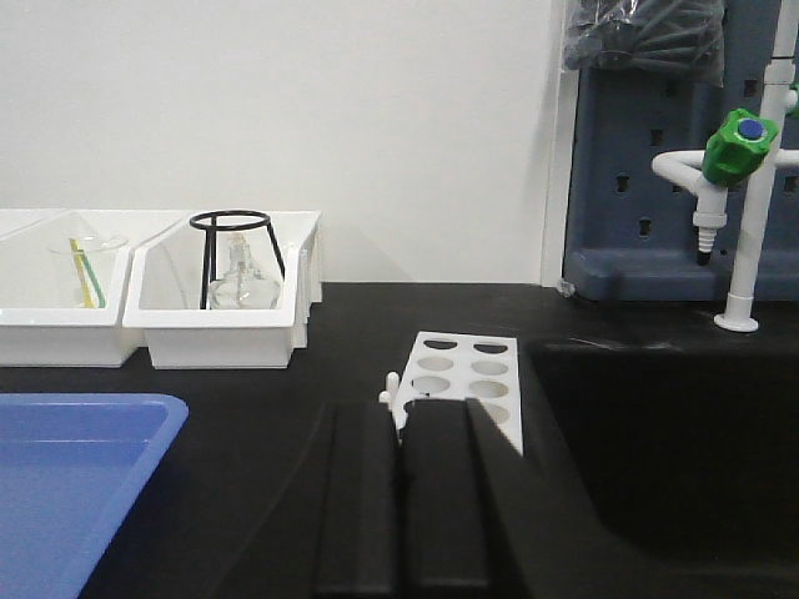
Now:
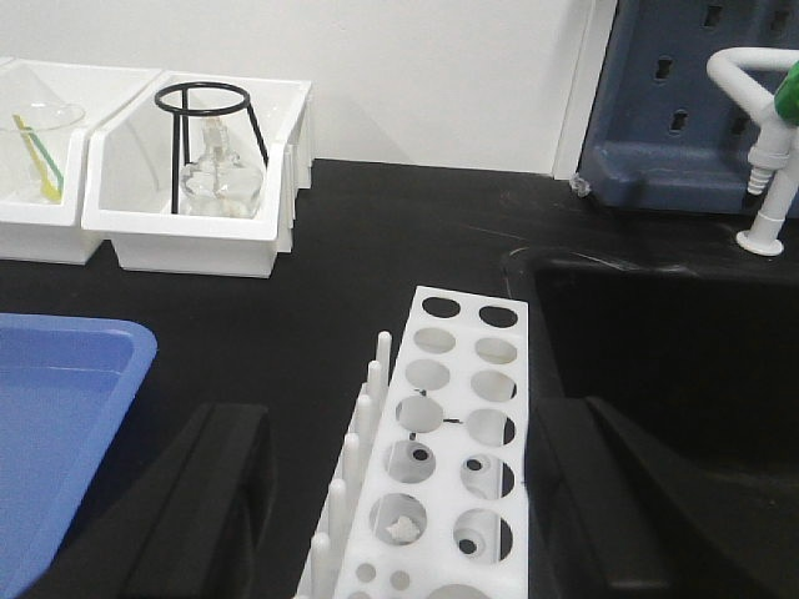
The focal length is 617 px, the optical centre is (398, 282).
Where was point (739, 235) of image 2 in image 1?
[716, 317]
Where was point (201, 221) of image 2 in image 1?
[228, 313]
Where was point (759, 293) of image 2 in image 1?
[743, 364]
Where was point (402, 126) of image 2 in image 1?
[402, 249]
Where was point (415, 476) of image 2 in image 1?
hidden
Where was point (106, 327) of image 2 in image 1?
[143, 399]
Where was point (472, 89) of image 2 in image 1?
[460, 213]
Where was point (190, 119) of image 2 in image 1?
[218, 236]
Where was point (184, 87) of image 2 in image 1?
[213, 215]
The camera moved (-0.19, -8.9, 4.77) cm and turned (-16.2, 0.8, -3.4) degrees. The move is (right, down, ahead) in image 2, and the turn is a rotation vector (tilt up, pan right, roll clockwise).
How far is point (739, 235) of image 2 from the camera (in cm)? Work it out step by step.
Match in image 1: (716, 317)
Lens distortion: small
Without the rotation = (716, 317) rotated by (16.2, -0.8, 3.4) degrees = (714, 160)
Disparity in y = 160 - 235 = -75 px
Pixels from centre = 160 - 282 = -122 px
Depth = (focal length · move down - pixels from centre · move ahead) / disparity = (617 · (-8.9) - (-122) · 4.77) / (-75) = (-5491.3 - (-581.94)) / (-75) = -4909.36 / (-75) = 65.5 cm
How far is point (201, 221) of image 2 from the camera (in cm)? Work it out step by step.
Match in image 1: (228, 313)
Lens distortion: small
Without the rotation = (228, 313) rotated by (16.2, -0.8, 3.4) degrees = (217, 125)
Disparity in y = 125 - 221 = -96 px
Pixels from centre = 125 - 282 = -157 px
Depth = (focal length · move down - pixels from centre · move ahead) / disparity = (617 · (-8.9) - (-157) · 4.77) / (-96) = (-5491.3 - (-748.89)) / (-96) = -4742.41 / (-96) = 49.4 cm
